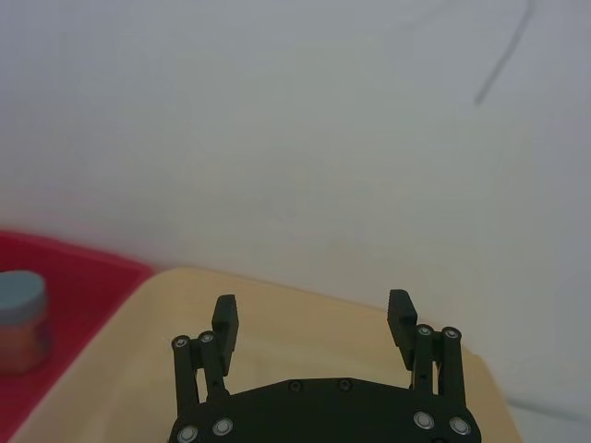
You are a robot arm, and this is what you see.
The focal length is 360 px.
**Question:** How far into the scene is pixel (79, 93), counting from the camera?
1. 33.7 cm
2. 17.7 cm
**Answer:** 1

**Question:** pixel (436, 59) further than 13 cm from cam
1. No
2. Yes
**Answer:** 2

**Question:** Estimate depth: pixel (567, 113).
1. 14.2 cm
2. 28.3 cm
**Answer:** 2

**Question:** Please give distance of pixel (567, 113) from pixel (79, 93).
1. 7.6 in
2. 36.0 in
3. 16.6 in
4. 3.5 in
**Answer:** 3

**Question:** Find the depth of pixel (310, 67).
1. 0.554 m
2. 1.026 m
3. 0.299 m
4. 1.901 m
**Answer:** 3

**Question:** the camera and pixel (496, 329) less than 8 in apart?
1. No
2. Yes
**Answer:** 1

